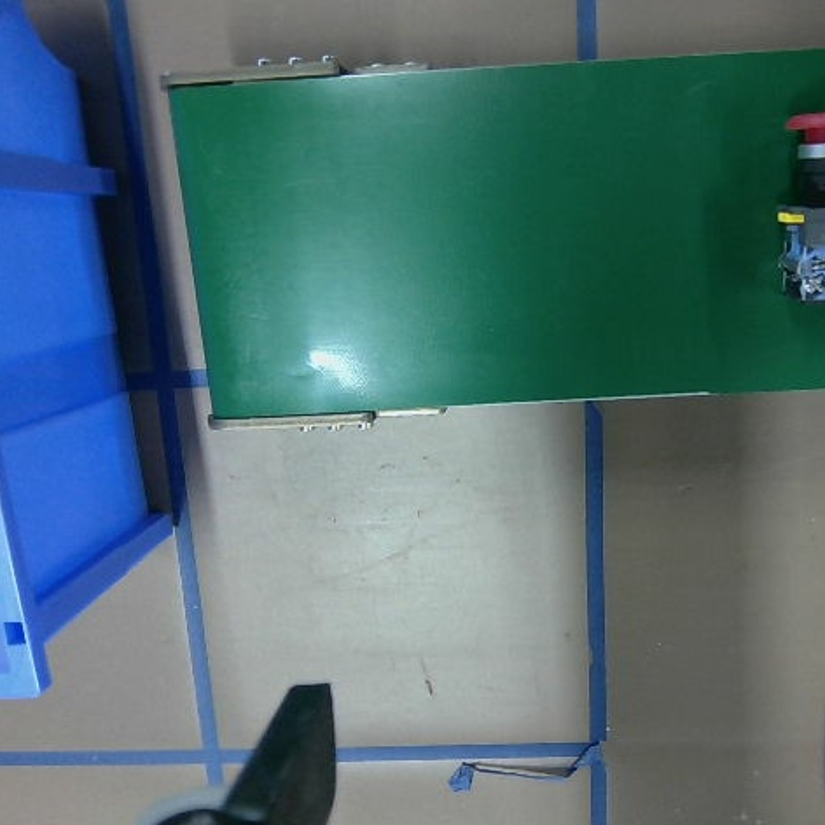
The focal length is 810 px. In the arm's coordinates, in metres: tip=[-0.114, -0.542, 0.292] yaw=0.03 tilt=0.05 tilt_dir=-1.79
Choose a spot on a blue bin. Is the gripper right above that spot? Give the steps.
Blue bin: pixel (56, 519)
Spot straight below the gripper: (558, 423)
Gap right in the image: about -0.236 m
Gap up in the image: about -0.024 m
Image right, in the arm's axes = (cos(yaw), sin(yaw)) = (cos(0.03), sin(0.03)) = (1.000, 0.030)
Image up, in the arm's axes = (-sin(yaw), cos(yaw)) = (-0.030, 1.000)
Move = gap right * image right + gap up * image up = -0.236 * (1.000, 0.030) + (-0.024) * (-0.030, 1.000) = (-0.235, -0.031) m
Goal = tip + move = (-0.114, -0.542) + (-0.235, -0.031) = (-0.349, -0.573) m
Distance to move = sqrt((-0.235)^2 + (-0.031)^2) = 0.237 m
Lined up (within 0.02 m)? 0.237 >= 0.02, so no
